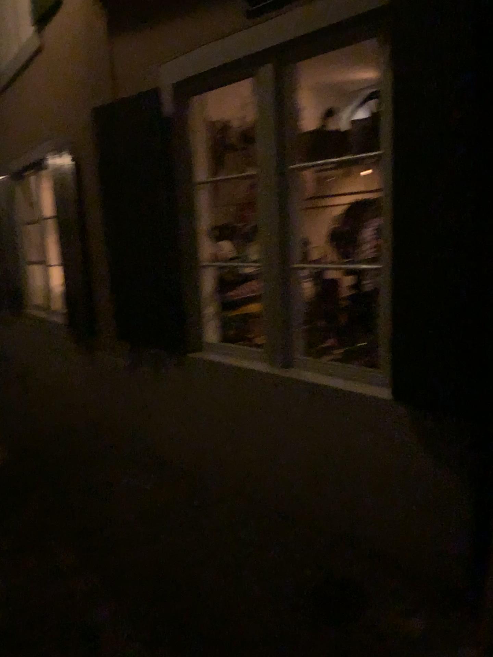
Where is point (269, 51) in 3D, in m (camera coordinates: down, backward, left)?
(-1.27, -2.58, -0.11)

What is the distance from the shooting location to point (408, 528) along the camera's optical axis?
2352 millimetres

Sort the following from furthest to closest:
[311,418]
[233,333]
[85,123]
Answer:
1. [85,123]
2. [233,333]
3. [311,418]

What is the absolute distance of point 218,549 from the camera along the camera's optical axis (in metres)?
2.63

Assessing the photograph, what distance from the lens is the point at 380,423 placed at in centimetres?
238

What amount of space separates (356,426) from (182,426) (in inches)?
53.2

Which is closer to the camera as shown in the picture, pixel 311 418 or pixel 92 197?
pixel 311 418

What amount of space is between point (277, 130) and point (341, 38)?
50 centimetres

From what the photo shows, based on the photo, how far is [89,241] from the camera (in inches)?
170

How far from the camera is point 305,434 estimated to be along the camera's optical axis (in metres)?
2.72

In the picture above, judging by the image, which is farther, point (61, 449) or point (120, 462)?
point (61, 449)

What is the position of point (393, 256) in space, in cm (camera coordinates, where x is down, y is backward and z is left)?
(-26, -217, -58)

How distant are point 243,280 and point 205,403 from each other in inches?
31.1

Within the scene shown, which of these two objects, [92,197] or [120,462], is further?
[92,197]

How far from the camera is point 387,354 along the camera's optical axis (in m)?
2.26

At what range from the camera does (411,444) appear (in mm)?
2281

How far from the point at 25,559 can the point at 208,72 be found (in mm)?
2642

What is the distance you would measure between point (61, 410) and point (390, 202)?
12.2 ft

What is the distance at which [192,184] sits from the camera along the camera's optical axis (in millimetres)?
3150

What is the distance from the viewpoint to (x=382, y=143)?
88.5 inches

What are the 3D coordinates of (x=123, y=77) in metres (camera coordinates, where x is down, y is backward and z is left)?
(-1.51, -3.39, 0.76)

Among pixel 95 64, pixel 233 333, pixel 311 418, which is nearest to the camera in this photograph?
pixel 311 418

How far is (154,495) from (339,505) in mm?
1145
